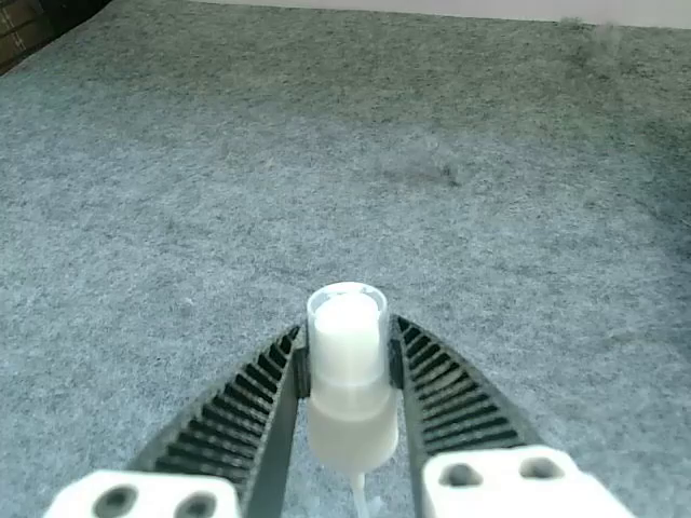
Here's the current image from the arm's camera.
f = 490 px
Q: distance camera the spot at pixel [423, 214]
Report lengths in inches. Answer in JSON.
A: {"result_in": 10.4}
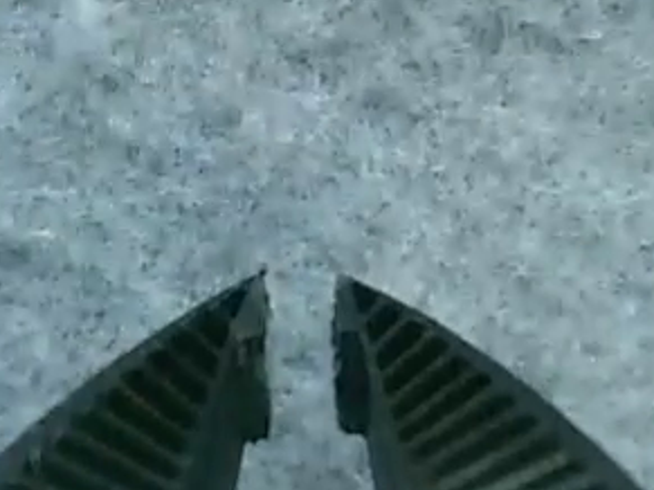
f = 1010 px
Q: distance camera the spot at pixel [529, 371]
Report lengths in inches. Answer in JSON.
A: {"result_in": 5.2}
